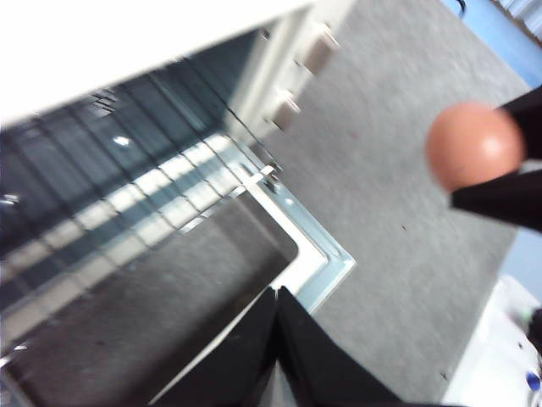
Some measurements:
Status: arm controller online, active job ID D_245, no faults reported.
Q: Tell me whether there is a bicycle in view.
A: No, there isn't.
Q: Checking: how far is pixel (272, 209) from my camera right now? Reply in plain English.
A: That's 368 millimetres.
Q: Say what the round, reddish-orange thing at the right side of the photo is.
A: It is a blurry, rounded reddish-orange object next to a dark gripper finger, but its exact identity isn't clear.
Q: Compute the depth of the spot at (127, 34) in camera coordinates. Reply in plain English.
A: It's roughly 174 millimetres from the lens.
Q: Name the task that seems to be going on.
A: Handling a reddish-orange object near an open rack or drawer.
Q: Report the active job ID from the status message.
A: The active job ID is D_245.
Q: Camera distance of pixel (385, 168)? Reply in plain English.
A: The depth is 506 millimetres.
